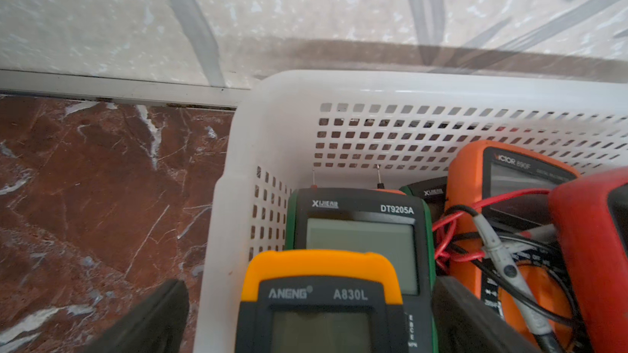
Relative to the jaws, the side-to-side position of the black multimeter @ (377,221) is 4 centimeters right.
The off-center distance of the orange-cased meter @ (492,169) from the gripper centerline is 12 centimeters right.
From the hand's current position, the white perforated basket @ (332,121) is to the right.
For the jaws to point directly at the white perforated basket, the camera frame direction is up.
Only counting the approach direction, the black multimeter @ (377,221) is forward of the fingertip plane by 5 centimeters.
